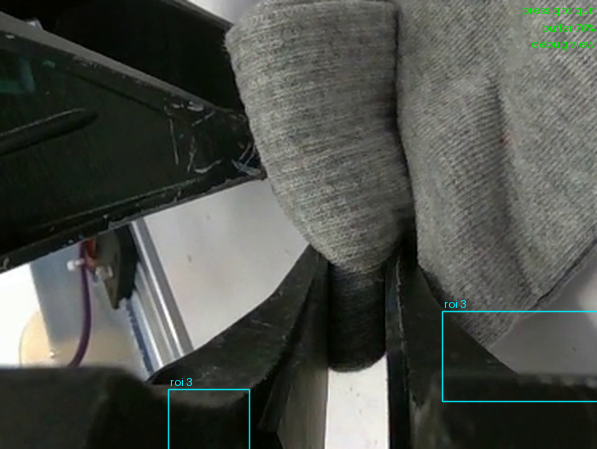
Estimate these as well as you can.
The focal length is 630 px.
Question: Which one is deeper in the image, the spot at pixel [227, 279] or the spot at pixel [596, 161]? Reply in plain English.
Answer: In terms of distance to the camera, between the spot at pixel [596, 161] and the spot at pixel [227, 279] the larger belongs to the spot at pixel [227, 279].

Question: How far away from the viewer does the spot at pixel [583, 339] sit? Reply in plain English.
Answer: As far as I can tell, the spot at pixel [583, 339] is 11.5 centimeters from the camera.

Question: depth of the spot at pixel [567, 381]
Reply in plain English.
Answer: From the viewpoint of this photo, the spot at pixel [567, 381] is 3.3 centimeters away.

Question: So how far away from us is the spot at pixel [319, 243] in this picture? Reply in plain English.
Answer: The spot at pixel [319, 243] appears at a camera distance of 13.2 centimeters.

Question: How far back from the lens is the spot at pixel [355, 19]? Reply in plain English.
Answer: Relative to the camera, the spot at pixel [355, 19] sits at a depth of 12.6 centimeters.

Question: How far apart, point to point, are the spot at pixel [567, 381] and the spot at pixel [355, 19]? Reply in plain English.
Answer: The Euclidean distance from the spot at pixel [567, 381] to the spot at pixel [355, 19] measures 10.6 centimeters.

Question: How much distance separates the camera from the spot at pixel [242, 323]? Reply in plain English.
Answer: The spot at pixel [242, 323] has a depth from the camera of 9.8 centimeters.

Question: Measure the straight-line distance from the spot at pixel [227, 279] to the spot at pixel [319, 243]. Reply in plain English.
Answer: Taking depth into account, the spot at pixel [227, 279] and the spot at pixel [319, 243] are 15.6 centimeters apart.

